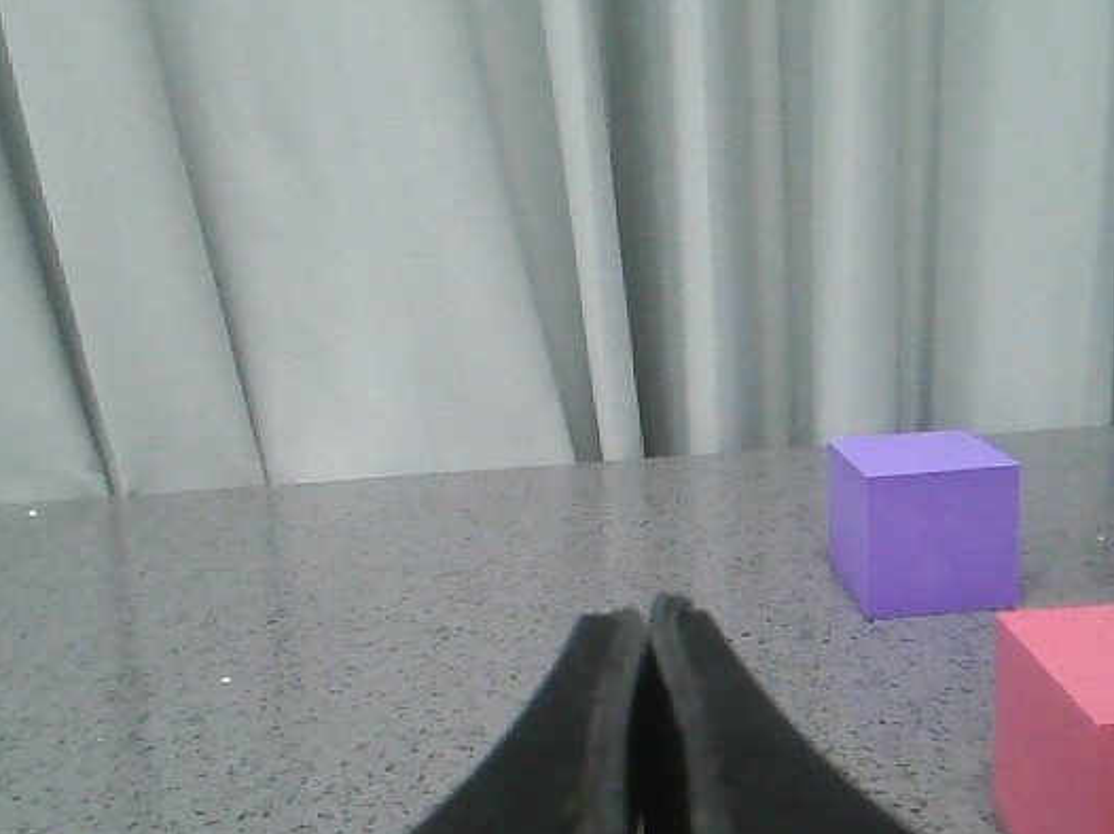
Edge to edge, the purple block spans 0.078 meters.
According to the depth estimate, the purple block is 0.403 meters from the camera.
